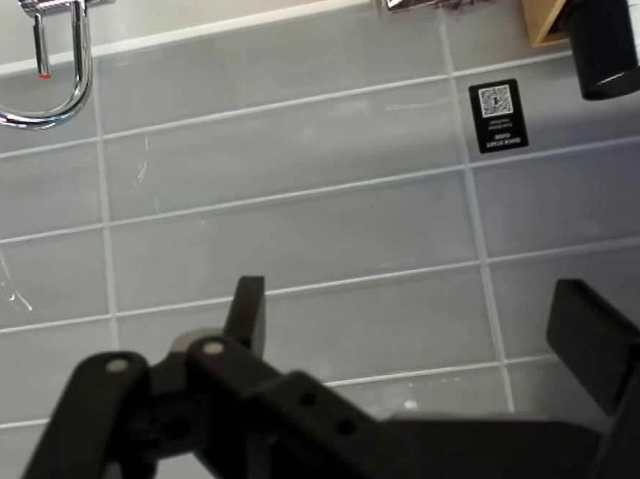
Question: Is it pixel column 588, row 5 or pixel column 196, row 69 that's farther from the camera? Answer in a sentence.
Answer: Comparing pixel column 196, row 69 and pixel column 588, row 5, the more distant object is pixel column 196, row 69.

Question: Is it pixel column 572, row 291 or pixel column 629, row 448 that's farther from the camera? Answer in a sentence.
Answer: Comparing pixel column 629, row 448 and pixel column 572, row 291, the more distant object is pixel column 572, row 291.

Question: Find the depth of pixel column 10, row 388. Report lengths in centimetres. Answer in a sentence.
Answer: The range from the camera to pixel column 10, row 388 is 52.9 cm.

